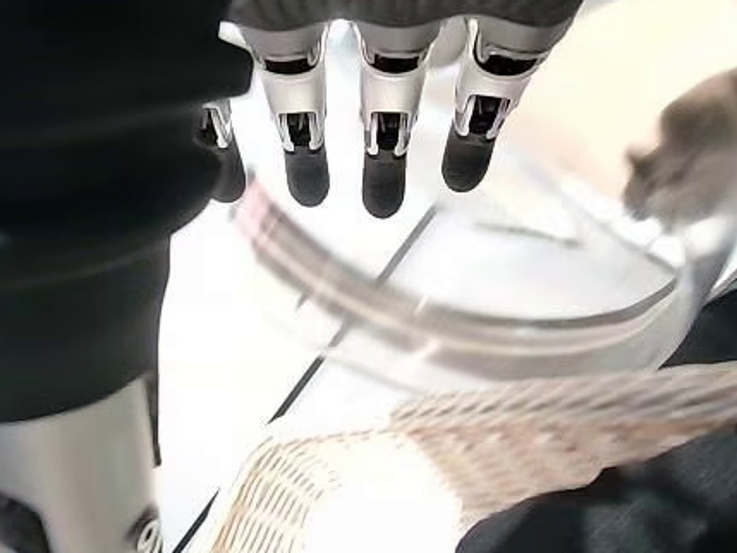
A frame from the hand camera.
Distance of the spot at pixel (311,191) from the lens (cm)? 18.8cm
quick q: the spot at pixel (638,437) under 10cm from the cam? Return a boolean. False
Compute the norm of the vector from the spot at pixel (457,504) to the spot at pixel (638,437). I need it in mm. 120mm
